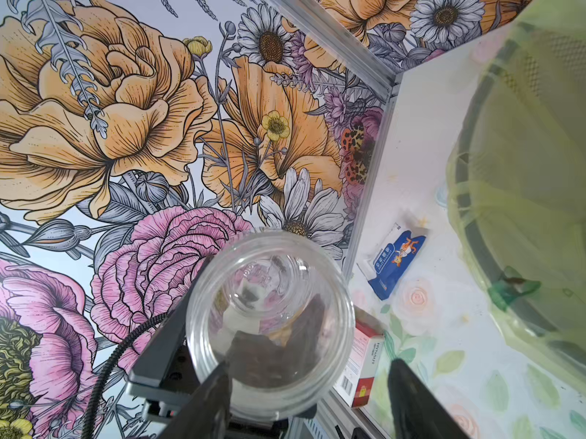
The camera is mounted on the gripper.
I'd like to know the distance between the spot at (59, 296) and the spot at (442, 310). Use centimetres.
It's about 60.9 centimeters.
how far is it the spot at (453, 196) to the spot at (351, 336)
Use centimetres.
~11.0 centimeters
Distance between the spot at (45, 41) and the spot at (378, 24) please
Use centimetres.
They're about 55.5 centimeters apart.
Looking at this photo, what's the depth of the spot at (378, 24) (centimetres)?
About 50.5 centimeters from the camera.
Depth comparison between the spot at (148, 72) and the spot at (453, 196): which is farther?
The more distant is the spot at (148, 72).
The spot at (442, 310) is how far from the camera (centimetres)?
About 37.5 centimeters.
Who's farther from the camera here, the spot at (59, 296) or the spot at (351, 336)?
That's the spot at (59, 296).
